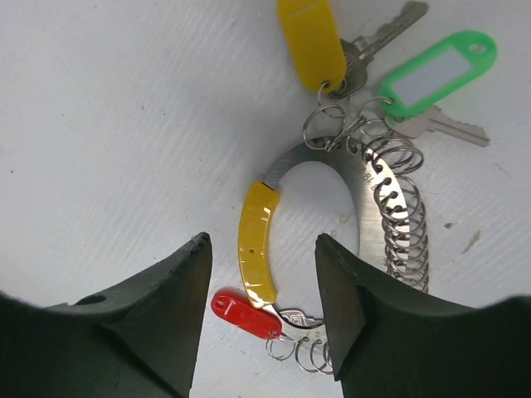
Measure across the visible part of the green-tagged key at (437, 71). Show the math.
Real span: about 2.2 cm
Edge pixels: (425, 51), (451, 93)
Span in pixels = sqrt((451 - 425)^2 + (93 - 51)^2) = 49 px
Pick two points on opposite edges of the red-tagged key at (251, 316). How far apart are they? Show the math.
Real span: about 4.9 cm
Edge pixels: (213, 296), (281, 332)
Span in pixels = sqrt((281 - 213)^2 + (332 - 296)^2) = 77 px
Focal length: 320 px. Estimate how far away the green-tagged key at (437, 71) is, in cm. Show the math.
Depth = focal length * real span / span in pixels = 320 * 2.2 / 49 = 14.4 cm
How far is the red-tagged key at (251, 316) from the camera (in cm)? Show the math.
Depth = focal length * real span / span in pixels = 320 * 4.9 / 77 = 20.4 cm
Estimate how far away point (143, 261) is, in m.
0.206
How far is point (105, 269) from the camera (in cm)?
21.2
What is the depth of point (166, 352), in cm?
8.1
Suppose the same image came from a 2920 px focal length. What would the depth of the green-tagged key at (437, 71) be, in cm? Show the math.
Depth = focal length * real span / span in pixels = 2920 * 2.2 / 49 = 131.1 cm
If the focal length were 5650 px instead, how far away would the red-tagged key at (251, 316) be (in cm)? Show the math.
Depth = focal length * real span / span in pixels = 5650 * 4.9 / 77 = 359.5 cm
